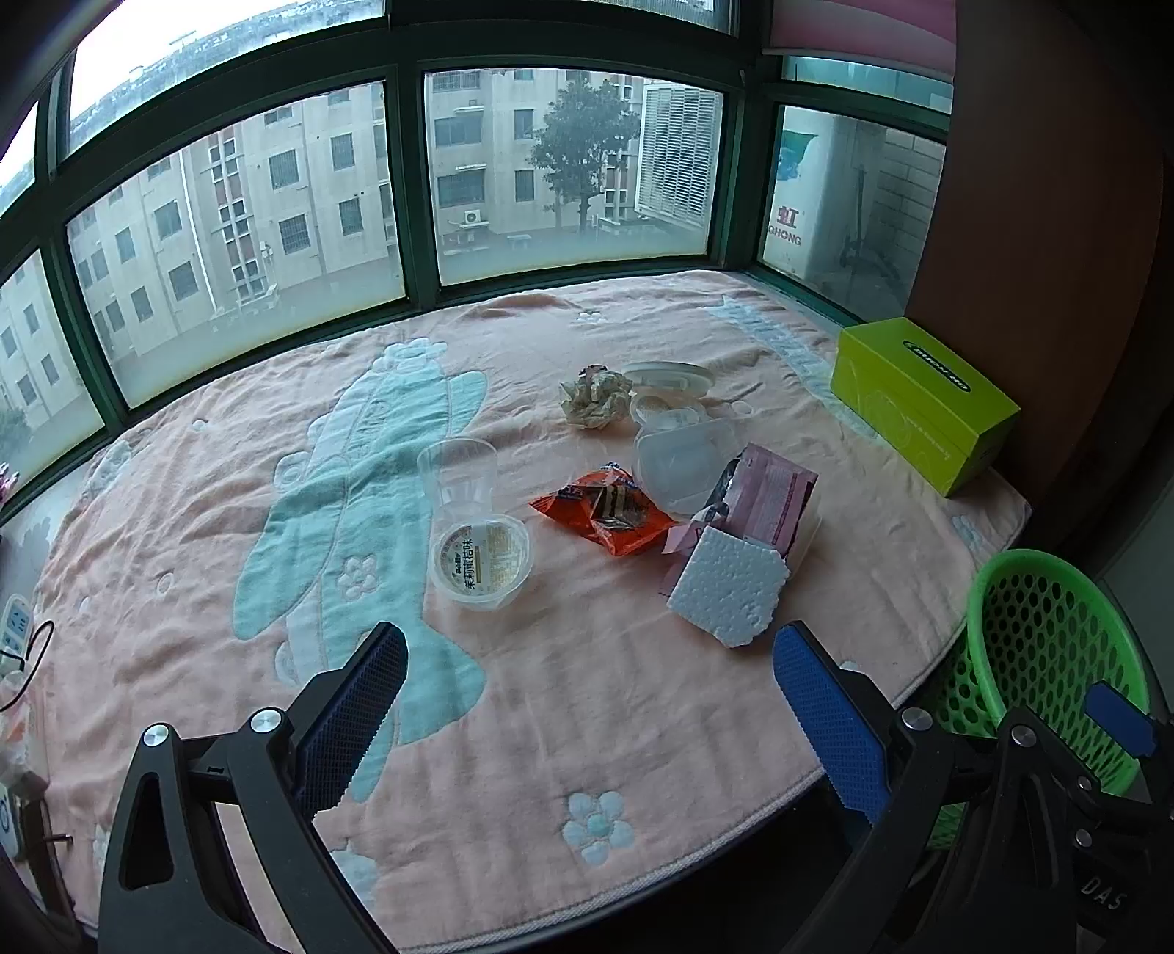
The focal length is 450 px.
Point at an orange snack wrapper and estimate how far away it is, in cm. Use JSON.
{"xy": [605, 508], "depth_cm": 31.5}
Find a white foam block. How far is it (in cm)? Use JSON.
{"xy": [731, 581], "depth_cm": 25.9}
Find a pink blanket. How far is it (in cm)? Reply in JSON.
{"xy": [569, 746], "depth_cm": 22.5}
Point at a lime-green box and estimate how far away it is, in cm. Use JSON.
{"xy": [927, 402], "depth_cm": 34.9}
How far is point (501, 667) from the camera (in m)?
0.259
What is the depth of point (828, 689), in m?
0.080
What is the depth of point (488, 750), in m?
0.221
